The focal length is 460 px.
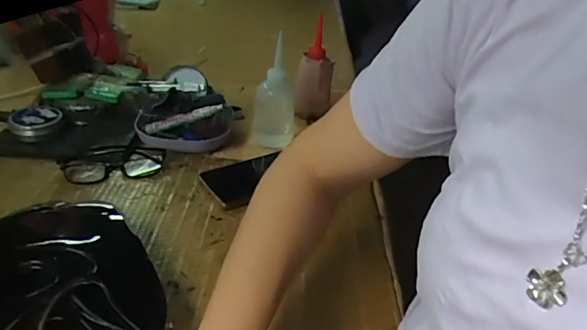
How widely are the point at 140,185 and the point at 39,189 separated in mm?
120

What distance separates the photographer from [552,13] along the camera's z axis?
0.723 feet

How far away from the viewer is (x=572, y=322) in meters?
0.187

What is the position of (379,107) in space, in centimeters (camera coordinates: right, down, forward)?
(6.2, -4.2, 33.6)

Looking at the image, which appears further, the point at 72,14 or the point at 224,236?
the point at 72,14

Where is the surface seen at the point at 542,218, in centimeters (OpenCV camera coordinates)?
(10.8, 2.3, 20.1)

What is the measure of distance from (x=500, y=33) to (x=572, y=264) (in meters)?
0.122

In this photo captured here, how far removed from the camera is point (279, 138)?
29.09 inches

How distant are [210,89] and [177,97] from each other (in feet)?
0.170

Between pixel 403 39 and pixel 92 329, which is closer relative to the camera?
pixel 403 39

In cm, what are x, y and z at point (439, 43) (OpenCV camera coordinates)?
(8.9, -7.5, 28.5)

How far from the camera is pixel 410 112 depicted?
0.324 m

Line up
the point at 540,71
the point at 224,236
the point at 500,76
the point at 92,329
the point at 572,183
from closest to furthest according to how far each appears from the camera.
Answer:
the point at 572,183 < the point at 540,71 < the point at 500,76 < the point at 92,329 < the point at 224,236

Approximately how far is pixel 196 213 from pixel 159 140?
145 millimetres

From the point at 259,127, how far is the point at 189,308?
0.359 metres

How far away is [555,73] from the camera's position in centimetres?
21.2

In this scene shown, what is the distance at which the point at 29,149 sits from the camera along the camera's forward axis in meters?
0.637

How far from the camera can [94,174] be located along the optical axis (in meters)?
0.598

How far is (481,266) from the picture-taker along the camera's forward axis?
23.0 cm

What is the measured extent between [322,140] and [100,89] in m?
0.443

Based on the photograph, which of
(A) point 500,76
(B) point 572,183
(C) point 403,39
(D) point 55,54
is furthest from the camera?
(D) point 55,54

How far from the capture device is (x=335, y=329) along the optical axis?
45.6cm

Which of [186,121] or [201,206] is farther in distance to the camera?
[186,121]
